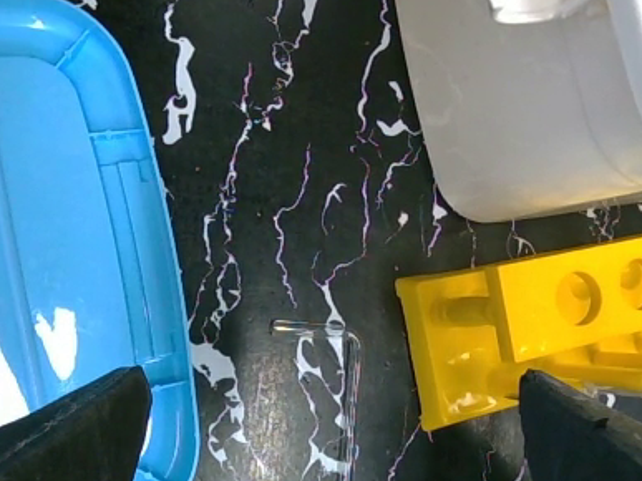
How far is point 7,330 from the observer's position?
0.270 metres

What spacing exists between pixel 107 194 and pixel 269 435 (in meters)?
0.133

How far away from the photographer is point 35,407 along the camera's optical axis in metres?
0.270

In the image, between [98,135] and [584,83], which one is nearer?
[584,83]

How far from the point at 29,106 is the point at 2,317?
0.091 meters

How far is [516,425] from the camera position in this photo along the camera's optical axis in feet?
1.120

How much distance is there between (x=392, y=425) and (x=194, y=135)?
17.3 centimetres

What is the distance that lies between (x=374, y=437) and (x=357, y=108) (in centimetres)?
16.8

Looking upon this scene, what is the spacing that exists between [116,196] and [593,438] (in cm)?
23.7

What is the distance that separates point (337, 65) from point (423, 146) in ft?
0.201

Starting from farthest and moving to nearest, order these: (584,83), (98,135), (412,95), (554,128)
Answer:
(412,95) > (98,135) > (554,128) > (584,83)

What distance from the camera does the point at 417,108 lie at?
0.344 m

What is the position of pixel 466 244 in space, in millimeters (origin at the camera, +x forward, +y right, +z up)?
(347, 78, -2)

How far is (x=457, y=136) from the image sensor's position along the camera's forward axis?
308mm

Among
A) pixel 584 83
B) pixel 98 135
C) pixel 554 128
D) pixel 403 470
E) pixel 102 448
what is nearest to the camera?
pixel 102 448

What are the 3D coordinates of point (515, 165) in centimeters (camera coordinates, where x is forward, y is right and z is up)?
(27.1, 8.1, 3.1)

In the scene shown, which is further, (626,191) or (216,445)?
(216,445)

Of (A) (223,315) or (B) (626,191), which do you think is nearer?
(B) (626,191)

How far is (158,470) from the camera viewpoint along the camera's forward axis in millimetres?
279

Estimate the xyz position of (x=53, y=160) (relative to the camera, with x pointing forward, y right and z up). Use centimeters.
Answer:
(28.5, -11.5, 3.4)

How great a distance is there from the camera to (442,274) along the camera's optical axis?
13.15 inches

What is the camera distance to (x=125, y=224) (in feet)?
0.946

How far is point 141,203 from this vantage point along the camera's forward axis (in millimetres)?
290
